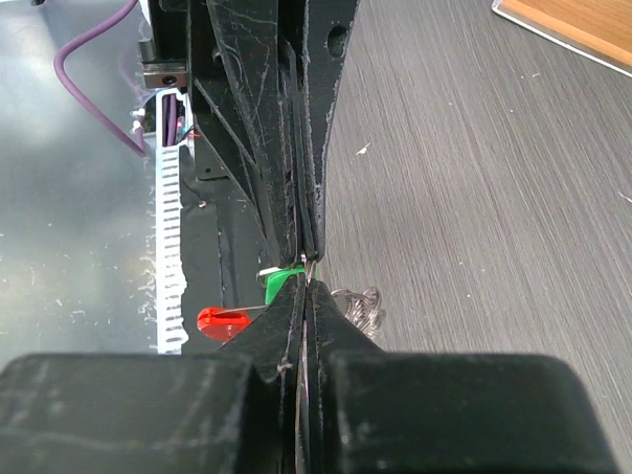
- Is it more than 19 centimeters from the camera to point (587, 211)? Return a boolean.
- true
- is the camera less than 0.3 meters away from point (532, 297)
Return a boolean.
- false
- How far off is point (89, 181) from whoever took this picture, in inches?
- Around 18.4 inches.
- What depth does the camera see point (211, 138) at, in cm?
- It's 17.2 centimeters away.
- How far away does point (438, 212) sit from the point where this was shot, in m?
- Somewhere near 0.441 meters.
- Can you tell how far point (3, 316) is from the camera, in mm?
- That's 410 millimeters.
